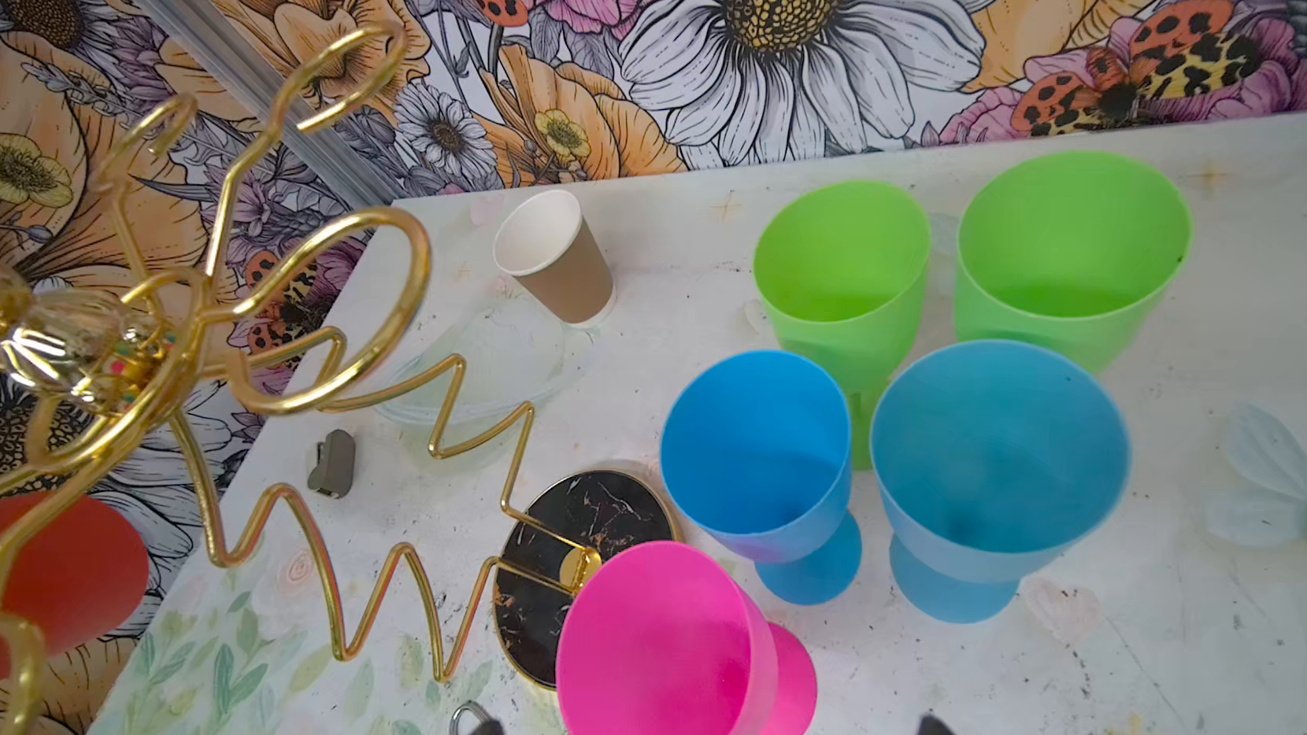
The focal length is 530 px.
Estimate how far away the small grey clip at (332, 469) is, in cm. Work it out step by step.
Physical size ≈ 6.7 cm
Endpoints: (325, 495), (344, 431)
Size in pixels = √((344 − 325)² + (495 − 431)²) = 67 px
Depth = focal length × physical size ÷ size in pixels = 530 × 6.7 ÷ 67 = 53.0 cm
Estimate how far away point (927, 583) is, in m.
0.333
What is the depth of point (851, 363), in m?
0.263
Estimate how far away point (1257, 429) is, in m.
0.311
